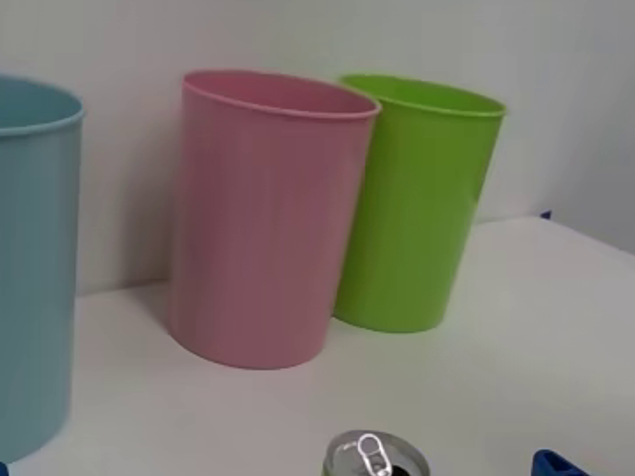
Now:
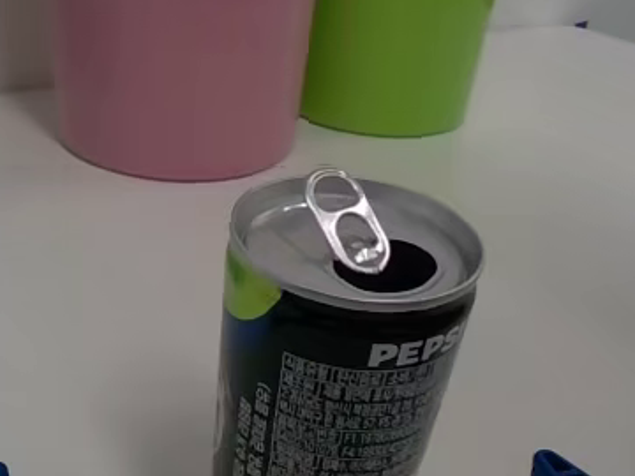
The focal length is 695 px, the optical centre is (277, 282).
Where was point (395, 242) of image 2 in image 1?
[394, 466]
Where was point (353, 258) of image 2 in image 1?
[376, 474]
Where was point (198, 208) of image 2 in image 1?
[268, 390]
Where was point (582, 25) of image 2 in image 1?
[547, 215]
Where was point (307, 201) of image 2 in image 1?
[357, 447]
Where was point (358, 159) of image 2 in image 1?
[371, 351]
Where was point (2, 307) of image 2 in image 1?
[163, 460]
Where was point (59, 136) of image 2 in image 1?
[170, 327]
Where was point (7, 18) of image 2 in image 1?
[135, 240]
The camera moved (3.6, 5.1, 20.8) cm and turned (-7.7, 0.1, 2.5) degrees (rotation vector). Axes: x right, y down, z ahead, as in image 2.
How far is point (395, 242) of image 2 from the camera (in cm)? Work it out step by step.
Match in image 1: (394, 466)
Lens distortion: small
With the camera's turn undone = (394, 466) rotated by (7.7, -0.1, -2.5) degrees = (396, 364)
Parallax in y = 364 - 242 = 122 px
Pixels from centre = 364 - 282 = 82 px
Depth = (focal length * move down - pixels from centre * move ahead) / parallax = (695 * 5.1 - 82 * 20.8) / 122 = (3544.5 - 1705.6) / 122 = 1838.9 / 122 = 15.1 cm
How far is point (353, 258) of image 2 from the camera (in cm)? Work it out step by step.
Match in image 1: (376, 474)
Lens distortion: small
With the camera's turn undone = (376, 474) rotated by (7.7, -0.1, -2.5) degrees = (378, 372)
Parallax in y = 372 - 258 = 114 px
Pixels from centre = 372 - 282 = 90 px
Depth = (focal length * move down - pixels from centre * move ahead) / parallax = (695 * 5.1 - 90 * 20.8) / 114 = (3544.5 - 1872) / 114 = 1672.5 / 114 = 14.7 cm
